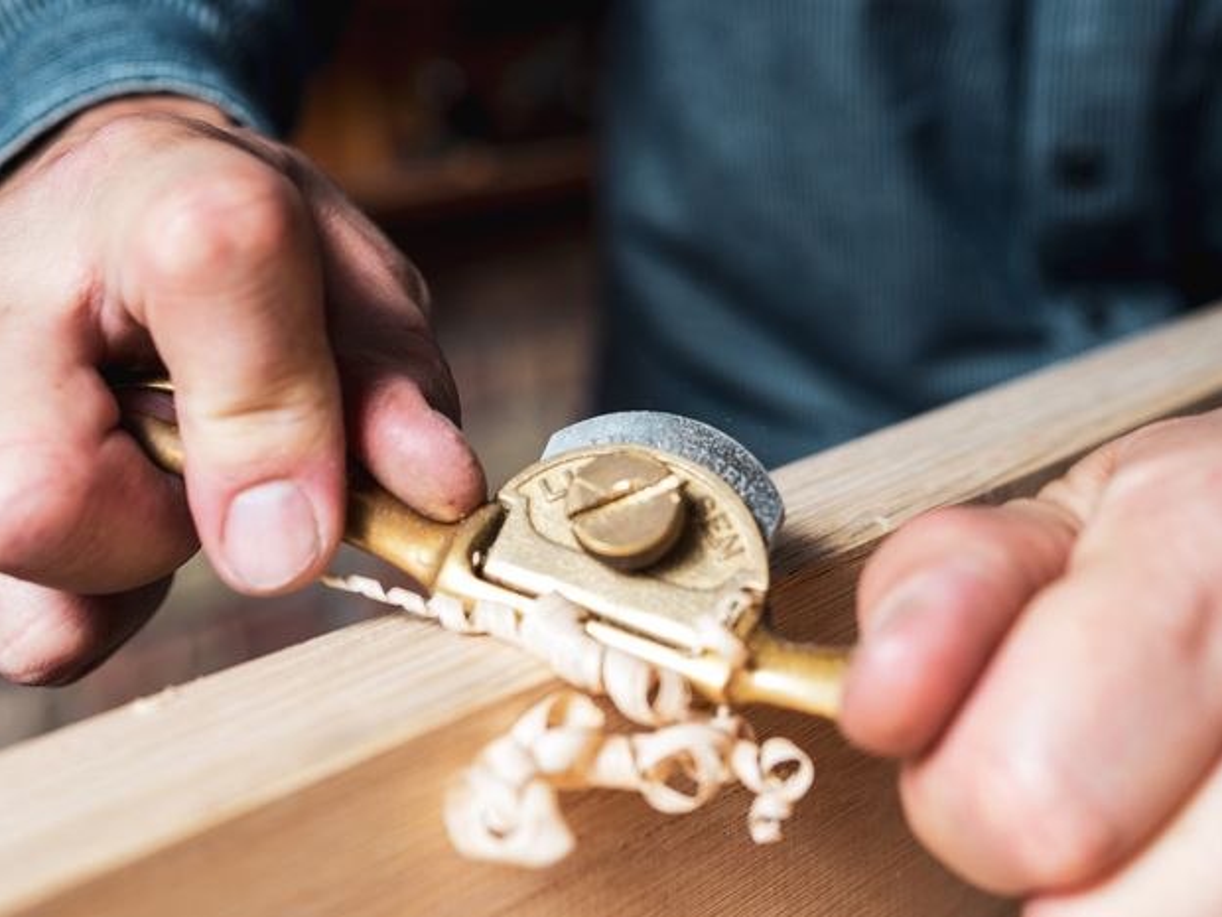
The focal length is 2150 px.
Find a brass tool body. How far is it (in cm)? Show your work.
Location: (604, 586)
Edges: (125, 415), (846, 651)
Size in the image = sqrt((846 - 125)^2 + (651 - 415)^2) = 759 px
Physical size: about 11.3 cm
Depth = focal length * physical size / size in the image = 2150 * 11.3 / 759 = 32.0 cm
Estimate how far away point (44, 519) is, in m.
0.324
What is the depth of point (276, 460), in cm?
32.4
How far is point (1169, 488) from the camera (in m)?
0.290
